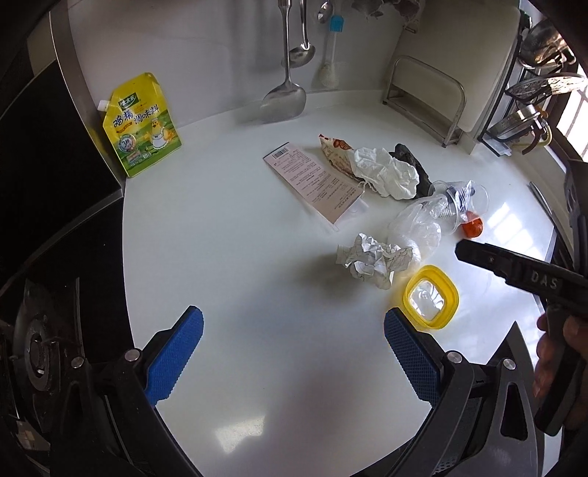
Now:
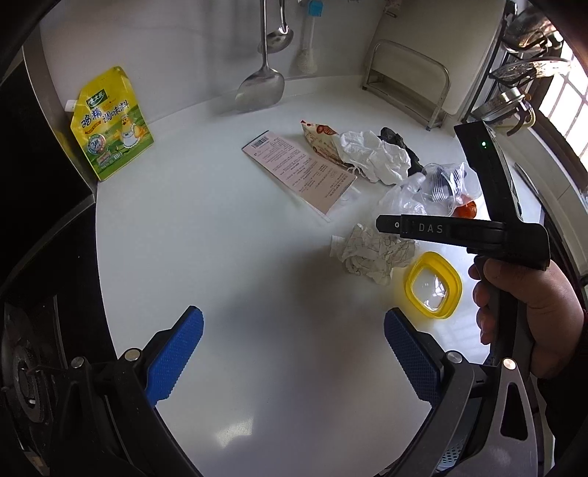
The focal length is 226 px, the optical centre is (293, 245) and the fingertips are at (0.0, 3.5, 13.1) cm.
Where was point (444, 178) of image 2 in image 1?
[449, 195]
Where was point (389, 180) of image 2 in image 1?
[398, 195]
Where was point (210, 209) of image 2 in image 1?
[229, 213]
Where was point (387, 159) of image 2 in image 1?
[396, 175]
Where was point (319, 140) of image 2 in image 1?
[335, 154]
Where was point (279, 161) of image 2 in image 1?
[296, 172]
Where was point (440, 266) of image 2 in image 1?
[438, 278]
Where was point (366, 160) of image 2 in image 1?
[376, 175]
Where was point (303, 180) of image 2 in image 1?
[316, 191]
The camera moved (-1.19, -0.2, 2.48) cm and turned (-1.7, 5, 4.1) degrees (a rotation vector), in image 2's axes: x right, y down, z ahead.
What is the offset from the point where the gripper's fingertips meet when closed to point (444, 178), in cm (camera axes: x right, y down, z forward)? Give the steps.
Match in image 1: (449, 195)
Lens distortion: significant, but it mostly cancels in the depth
Without the rotation = (449, 195) rotated by (1.7, -5, -4.1) degrees = (419, 181)
Parallax in x = 419 - 444 = -25 px
Pixels from centre = 419 - 293 = 126 px
Depth = (focal length * move right - pixels from centre * move ahead) / parallax = (226 * (-1.19) - 126 * 2.48) / (-25) = (-268.94 - 312.48) / (-25) = -581.42 / (-25) = 23.3 cm
Right of the camera: about 19.2 cm
Down from the camera: about -8.6 cm
From the fingertips = (right, down, depth) - fingertips = (19.2, -8.6, 23.3) - (0.0, 3.5, 13.1) = (19.2, -12.1, 10.2) cm
If I closed now, would that point be between the fingertips? no
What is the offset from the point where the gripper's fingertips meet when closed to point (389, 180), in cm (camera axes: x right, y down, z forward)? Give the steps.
Match in image 1: (398, 195)
Lens distortion: small
Without the rotation = (398, 195) rotated by (1.7, -5, -4.1) degrees = (372, 183)
Parallax in x = 372 - 389 = -17 px
Pixels from centre = 372 - 293 = 79 px
Depth = (focal length * move right - pixels from centre * move ahead) / parallax = (226 * (-1.19) - 79 * 2.48) / (-17) = (-268.94 - 195.92) / (-17) = -464.86 / (-17) = 27.3 cm
Right of the camera: about 12.8 cm
Down from the camera: about -8.7 cm
From the fingertips = (right, down, depth) - fingertips = (12.8, -8.7, 27.3) - (0.0, 3.5, 13.1) = (12.8, -12.2, 14.2) cm
If I closed now, would that point be between the fingertips? no
